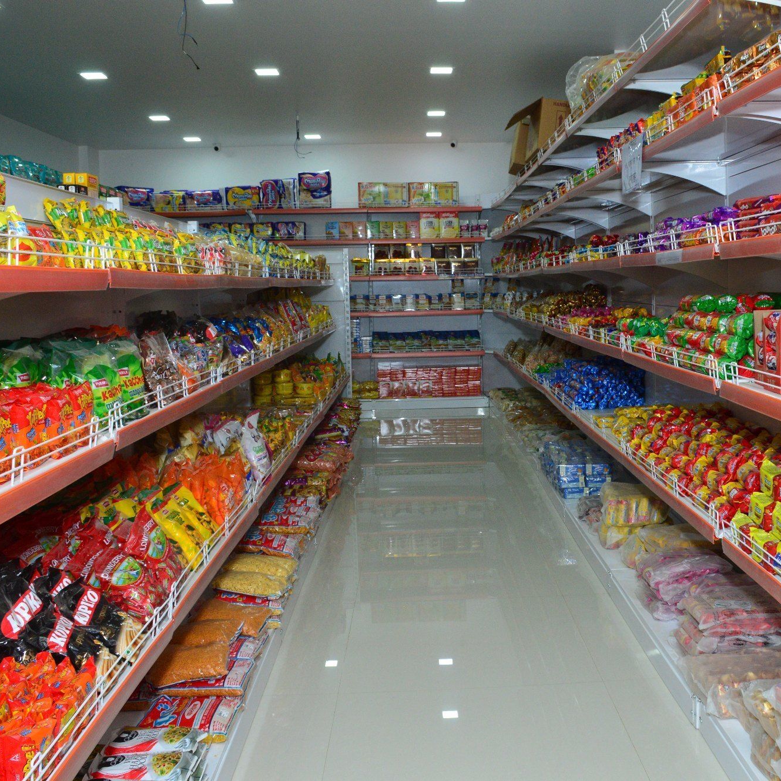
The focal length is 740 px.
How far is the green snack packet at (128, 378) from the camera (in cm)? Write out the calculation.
Opposite edges: (119, 337), (139, 417)
Real size ≈ 25.9 cm
Apparent size = sqrt((139 - 119)^2 + (417 - 337)^2) = 82 px
Depth = focal length * real size / apparent size = 740 * 25.9 / 82 = 233.7 cm
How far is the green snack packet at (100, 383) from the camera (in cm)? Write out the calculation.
Opposite edges: (86, 347), (107, 417)
Real size ≈ 21.3 cm
Apparent size = sqrt((107 - 86)^2 + (417 - 347)^2) = 73 px
Depth = focal length * real size / apparent size = 740 * 21.3 / 73 = 215.9 cm
